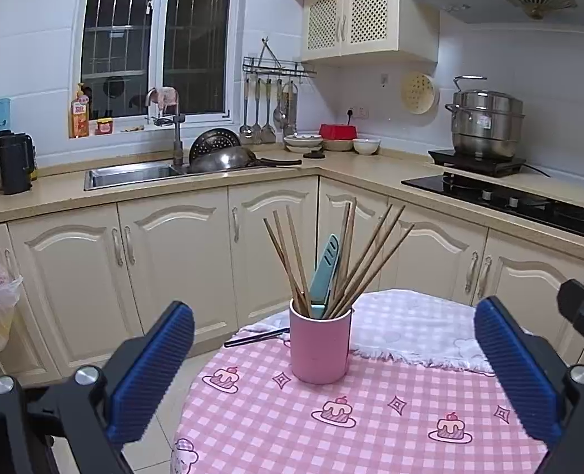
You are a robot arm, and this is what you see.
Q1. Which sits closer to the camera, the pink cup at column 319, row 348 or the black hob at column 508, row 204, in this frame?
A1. pink cup

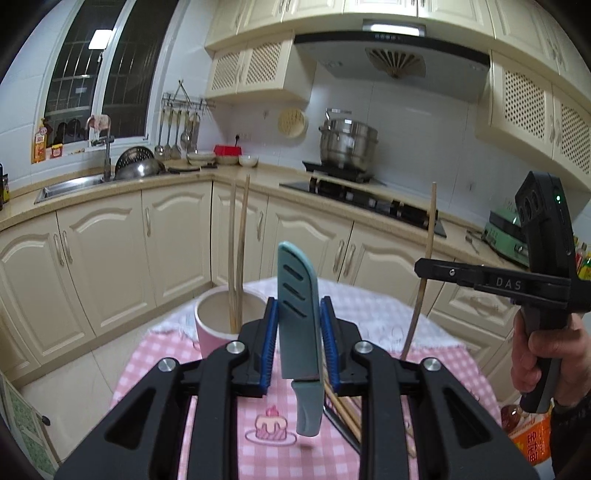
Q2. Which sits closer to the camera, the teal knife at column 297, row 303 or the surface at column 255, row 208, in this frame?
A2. teal knife at column 297, row 303

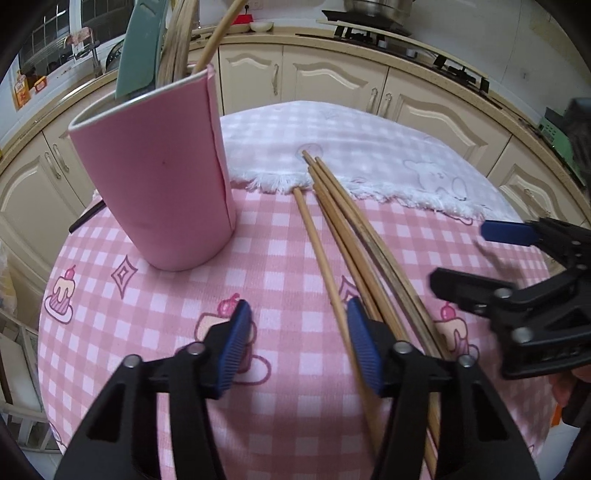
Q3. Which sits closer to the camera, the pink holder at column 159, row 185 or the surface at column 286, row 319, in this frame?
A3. pink holder at column 159, row 185

